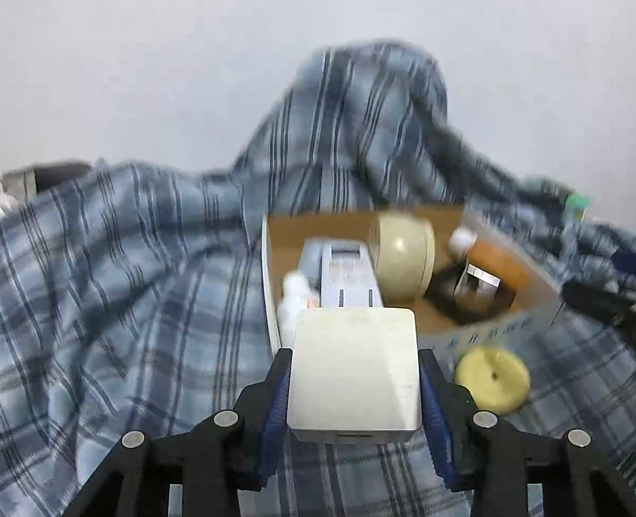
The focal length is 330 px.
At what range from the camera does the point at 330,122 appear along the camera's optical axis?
308 millimetres

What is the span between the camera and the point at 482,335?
8.37 inches

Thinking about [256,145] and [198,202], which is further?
[256,145]

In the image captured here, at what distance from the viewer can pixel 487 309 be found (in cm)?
23.6

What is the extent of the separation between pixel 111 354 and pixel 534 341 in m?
0.354

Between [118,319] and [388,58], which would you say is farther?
[388,58]

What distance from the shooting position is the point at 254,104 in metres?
0.419

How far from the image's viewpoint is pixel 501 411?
0.176 meters

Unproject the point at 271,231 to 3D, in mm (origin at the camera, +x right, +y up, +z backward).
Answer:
(-48, 28, -339)

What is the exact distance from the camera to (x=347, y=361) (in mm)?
111

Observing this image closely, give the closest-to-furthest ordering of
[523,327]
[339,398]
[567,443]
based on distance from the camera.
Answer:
[567,443]
[339,398]
[523,327]

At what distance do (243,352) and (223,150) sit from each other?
1.047 feet

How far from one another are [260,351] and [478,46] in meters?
0.546

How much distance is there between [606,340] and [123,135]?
0.651m

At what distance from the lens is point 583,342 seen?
0.222 metres

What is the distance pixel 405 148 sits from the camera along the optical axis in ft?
1.066

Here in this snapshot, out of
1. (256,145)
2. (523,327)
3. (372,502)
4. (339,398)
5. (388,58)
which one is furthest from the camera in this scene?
(256,145)

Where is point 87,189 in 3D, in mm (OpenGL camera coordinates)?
(-263, 79, -296)

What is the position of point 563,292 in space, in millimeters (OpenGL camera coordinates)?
(130, -17, -137)

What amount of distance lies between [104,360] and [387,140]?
32.7 cm

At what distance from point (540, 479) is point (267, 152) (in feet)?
1.016

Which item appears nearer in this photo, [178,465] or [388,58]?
[178,465]

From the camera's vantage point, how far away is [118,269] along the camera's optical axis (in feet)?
0.887
